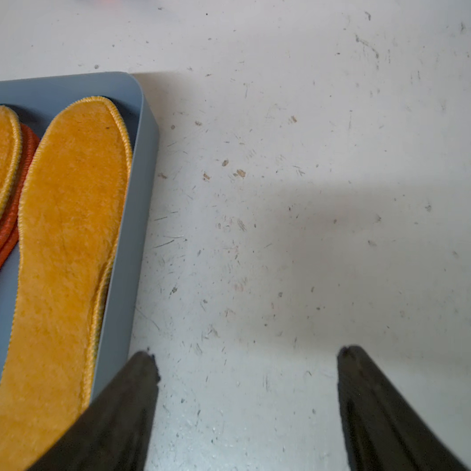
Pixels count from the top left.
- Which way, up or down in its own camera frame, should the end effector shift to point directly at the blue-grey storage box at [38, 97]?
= up
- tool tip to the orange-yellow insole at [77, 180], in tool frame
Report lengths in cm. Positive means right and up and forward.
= [-11.2, +1.0, +12.1]
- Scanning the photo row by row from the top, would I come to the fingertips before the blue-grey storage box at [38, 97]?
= No
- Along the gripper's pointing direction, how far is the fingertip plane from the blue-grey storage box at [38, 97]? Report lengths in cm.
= 18.1
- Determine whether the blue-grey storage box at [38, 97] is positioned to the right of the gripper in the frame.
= No
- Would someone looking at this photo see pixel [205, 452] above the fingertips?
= No
